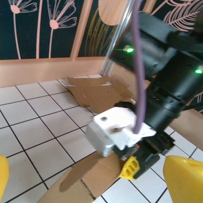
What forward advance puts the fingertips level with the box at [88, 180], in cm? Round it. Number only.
9
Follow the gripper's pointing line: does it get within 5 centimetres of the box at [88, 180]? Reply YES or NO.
NO
